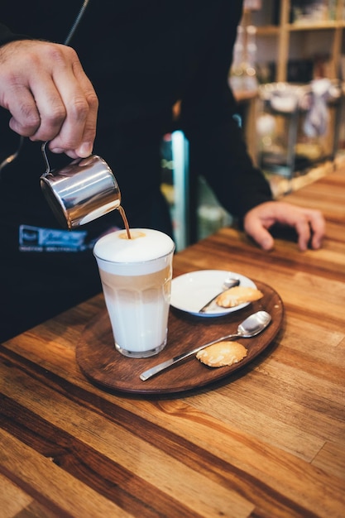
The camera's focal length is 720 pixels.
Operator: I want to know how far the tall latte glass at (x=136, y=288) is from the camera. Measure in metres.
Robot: 0.745
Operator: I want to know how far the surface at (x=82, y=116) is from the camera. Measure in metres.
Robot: 0.702
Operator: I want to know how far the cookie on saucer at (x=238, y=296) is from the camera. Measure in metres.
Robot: 0.847
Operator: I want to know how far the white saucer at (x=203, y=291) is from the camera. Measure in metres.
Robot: 0.898
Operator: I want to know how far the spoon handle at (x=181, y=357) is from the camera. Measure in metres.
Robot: 0.757
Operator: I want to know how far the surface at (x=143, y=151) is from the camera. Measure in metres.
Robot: 1.138
